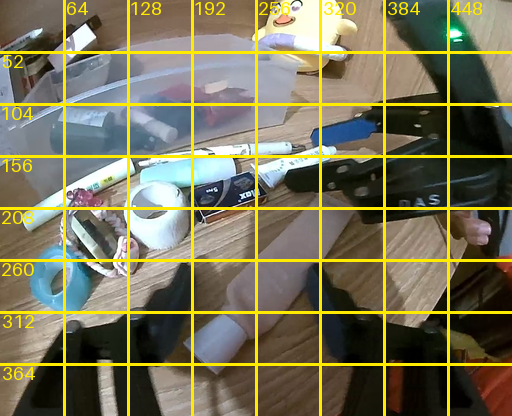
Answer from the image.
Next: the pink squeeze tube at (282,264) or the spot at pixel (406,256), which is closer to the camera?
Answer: The pink squeeze tube at (282,264) sits closer.
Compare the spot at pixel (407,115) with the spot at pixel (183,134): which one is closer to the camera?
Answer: That's the spot at pixel (407,115).
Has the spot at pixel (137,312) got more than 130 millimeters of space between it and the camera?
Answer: No.
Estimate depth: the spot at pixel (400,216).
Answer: 102 millimeters.
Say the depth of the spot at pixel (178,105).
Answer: Maybe 165 millimeters.
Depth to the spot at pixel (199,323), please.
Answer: Approximately 110 millimeters.
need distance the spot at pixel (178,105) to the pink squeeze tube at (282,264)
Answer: approx 140 millimeters
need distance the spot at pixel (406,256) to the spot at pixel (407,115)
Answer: Roughly 107 millimeters in a straight line.
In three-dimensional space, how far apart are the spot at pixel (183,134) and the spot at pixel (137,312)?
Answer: Looks like 156 millimeters.
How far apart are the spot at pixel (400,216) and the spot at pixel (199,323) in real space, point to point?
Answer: roughly 116 millimeters
